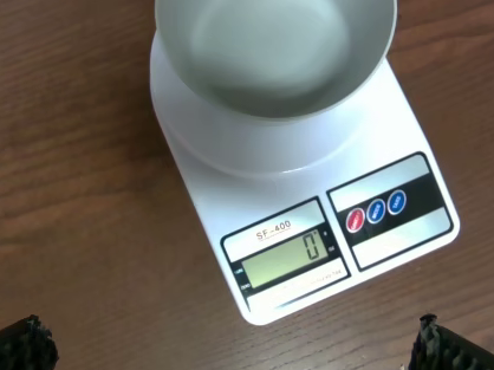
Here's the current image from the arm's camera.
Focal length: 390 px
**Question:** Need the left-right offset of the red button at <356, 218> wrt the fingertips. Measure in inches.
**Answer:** Right: 3 in.

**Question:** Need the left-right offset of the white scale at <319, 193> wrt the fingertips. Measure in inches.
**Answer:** Right: 2 in.

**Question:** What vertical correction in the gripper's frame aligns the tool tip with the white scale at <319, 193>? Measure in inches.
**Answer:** Down: 1 in.

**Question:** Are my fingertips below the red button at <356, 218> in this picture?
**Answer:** Yes.

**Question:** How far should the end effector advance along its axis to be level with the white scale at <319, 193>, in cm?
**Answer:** 15 cm.

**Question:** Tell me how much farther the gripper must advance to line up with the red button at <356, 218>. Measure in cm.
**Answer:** 15 cm.

